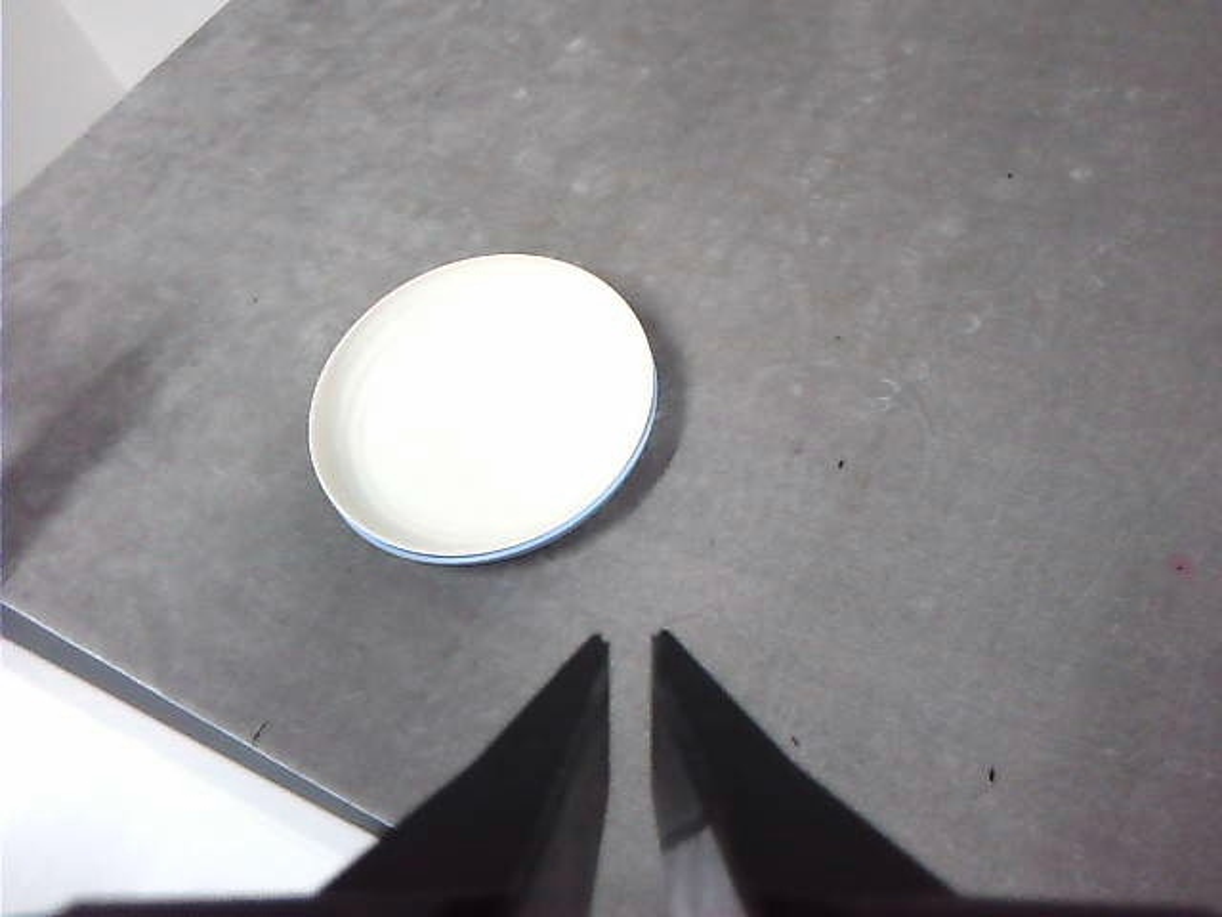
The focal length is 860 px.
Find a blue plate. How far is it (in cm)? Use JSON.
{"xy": [569, 520], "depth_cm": 44.4}
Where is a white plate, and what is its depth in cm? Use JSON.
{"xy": [482, 402], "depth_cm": 51.3}
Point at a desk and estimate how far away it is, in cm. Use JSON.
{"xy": [917, 289], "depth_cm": 51.1}
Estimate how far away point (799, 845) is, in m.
0.072
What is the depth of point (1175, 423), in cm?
43.3
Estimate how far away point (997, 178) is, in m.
0.546
